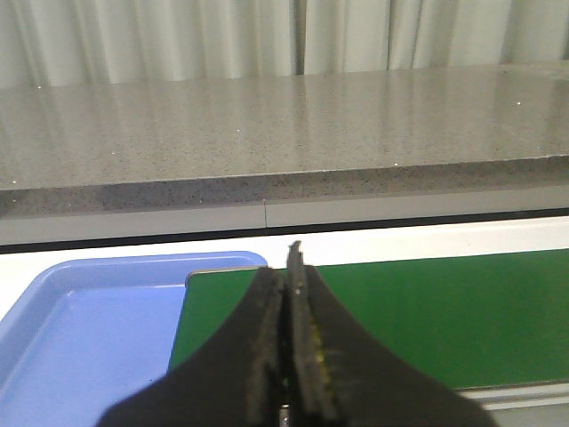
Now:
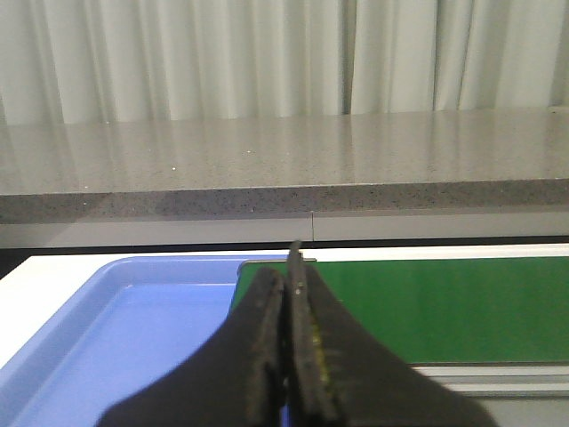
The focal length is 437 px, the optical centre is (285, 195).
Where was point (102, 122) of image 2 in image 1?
[33, 87]
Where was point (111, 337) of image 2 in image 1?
[54, 357]
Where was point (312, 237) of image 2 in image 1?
[265, 224]
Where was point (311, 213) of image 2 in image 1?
[263, 201]
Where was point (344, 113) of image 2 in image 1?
[297, 73]
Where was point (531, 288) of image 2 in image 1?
[477, 294]
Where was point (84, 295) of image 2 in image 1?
[20, 313]
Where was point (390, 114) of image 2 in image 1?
[345, 75]
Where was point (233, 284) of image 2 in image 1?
[183, 284]
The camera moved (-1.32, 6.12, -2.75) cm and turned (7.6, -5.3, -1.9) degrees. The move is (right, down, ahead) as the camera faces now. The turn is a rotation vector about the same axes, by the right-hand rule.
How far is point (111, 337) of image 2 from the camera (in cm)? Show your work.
In image 1: (54, 357)
Lens distortion: small
With the camera's turn undone = (54, 357) rotated by (-7.6, 5.3, 1.9) degrees = (86, 410)
Disparity in y = 410 - 337 = 73 px
Pixels from centre = 410 - 195 = 215 px
Depth = (focal length * move down - pixels from centre * move ahead) / disparity = (437 * 6.12 - 215 * (-2.75)) / 73 = (2674.44 - (-591.25)) / 73 = 3265.69 / 73 = 44.7 cm
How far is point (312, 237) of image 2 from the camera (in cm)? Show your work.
In image 1: (265, 224)
Lens distortion: small
With the camera's turn undone = (265, 224) rotated by (-7.6, 5.3, 1.9) degrees = (304, 283)
Disparity in y = 283 - 237 = 46 px
Pixels from centre = 283 - 195 = 88 px
Depth = (focal length * move down - pixels from centre * move ahead) / disparity = (437 * 6.12 - 88 * (-2.75)) / 46 = (2674.44 - (-242)) / 46 = 2916.44 / 46 = 63.4 cm
